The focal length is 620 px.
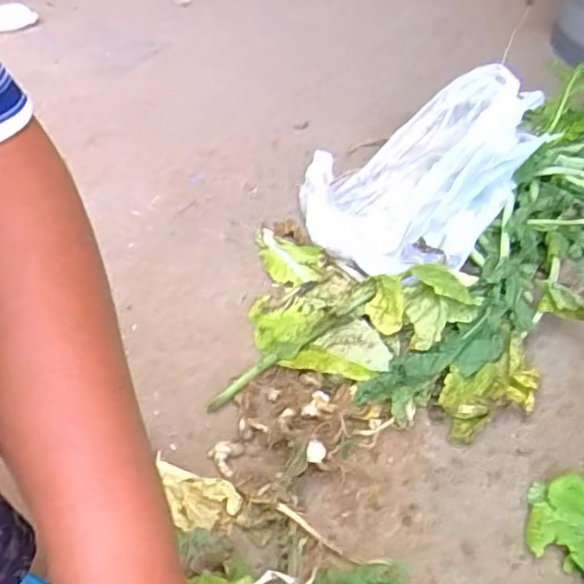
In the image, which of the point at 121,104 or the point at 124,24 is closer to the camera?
the point at 121,104

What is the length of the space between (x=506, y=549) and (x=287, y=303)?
276 millimetres

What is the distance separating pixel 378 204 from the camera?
0.644 metres

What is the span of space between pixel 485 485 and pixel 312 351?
17.2 cm

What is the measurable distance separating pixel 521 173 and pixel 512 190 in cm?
1.8

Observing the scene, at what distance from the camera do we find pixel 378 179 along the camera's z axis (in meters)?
0.645

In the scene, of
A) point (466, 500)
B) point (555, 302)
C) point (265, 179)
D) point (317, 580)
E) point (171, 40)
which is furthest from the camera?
point (171, 40)

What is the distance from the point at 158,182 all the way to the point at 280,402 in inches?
13.50

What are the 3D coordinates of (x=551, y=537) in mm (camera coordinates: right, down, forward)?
(179, 169, 426)

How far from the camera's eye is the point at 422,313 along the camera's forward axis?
0.552m

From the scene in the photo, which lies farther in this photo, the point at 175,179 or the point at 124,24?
the point at 124,24

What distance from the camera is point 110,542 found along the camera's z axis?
20.0 cm

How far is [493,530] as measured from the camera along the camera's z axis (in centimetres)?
44.1

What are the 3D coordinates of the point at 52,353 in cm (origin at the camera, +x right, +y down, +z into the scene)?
(-8.3, 2.1, 21.4)

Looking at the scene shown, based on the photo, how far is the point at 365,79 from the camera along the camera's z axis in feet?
3.103

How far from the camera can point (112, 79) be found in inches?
35.58

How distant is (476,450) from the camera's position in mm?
484

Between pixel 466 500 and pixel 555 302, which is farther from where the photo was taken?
pixel 555 302

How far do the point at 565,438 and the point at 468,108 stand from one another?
0.340m

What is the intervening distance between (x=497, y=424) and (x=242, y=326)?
9.24 inches

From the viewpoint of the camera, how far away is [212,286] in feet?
1.990

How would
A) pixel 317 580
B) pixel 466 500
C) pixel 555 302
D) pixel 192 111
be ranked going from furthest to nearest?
1. pixel 192 111
2. pixel 555 302
3. pixel 466 500
4. pixel 317 580

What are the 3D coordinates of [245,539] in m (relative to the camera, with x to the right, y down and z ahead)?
(-0.032, 0.173, 0.433)
